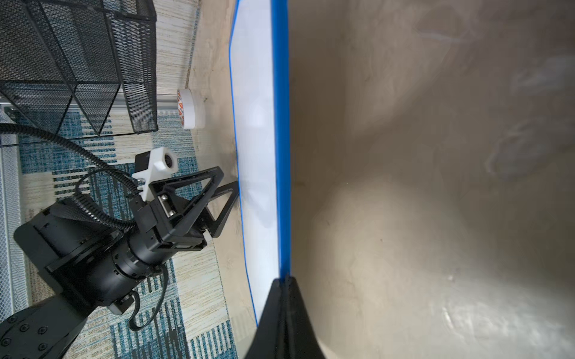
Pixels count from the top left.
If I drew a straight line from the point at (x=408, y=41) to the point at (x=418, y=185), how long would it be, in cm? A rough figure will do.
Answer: 6 centimeters
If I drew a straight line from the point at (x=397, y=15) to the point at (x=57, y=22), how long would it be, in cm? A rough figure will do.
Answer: 51 centimeters
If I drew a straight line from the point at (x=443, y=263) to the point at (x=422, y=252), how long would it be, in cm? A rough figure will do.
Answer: 1 centimeter
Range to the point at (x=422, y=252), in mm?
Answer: 103 millimeters
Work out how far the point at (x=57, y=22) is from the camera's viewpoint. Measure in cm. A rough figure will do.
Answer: 33 centimeters
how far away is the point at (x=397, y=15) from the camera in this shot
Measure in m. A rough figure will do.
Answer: 0.09 meters
